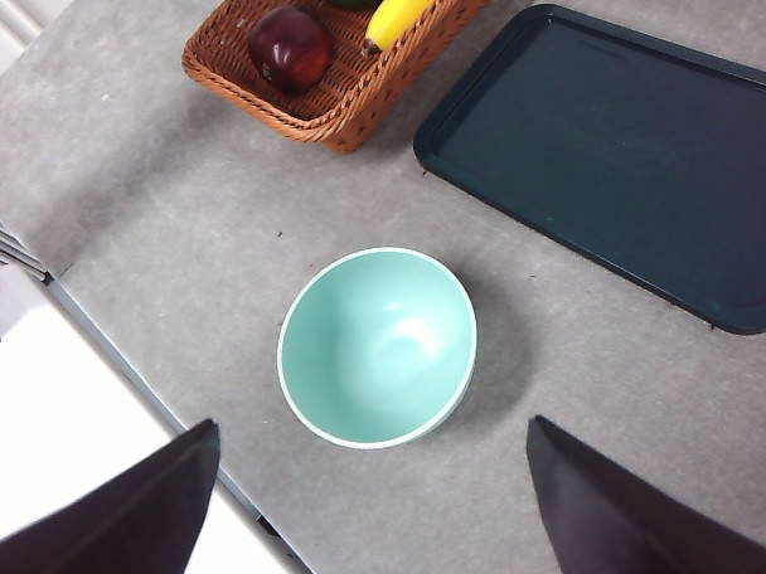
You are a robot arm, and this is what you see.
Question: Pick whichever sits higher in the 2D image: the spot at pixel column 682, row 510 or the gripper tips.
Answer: the gripper tips

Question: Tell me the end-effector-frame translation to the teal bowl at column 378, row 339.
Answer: right 0.3 cm / down 9.1 cm / forward 24.4 cm

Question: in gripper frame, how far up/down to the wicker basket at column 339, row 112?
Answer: up 5.1 cm

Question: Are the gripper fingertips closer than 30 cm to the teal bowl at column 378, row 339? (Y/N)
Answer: Y

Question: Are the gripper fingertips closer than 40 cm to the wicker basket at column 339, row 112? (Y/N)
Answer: Y

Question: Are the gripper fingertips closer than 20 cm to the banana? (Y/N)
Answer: N

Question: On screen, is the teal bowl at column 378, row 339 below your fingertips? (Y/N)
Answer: N

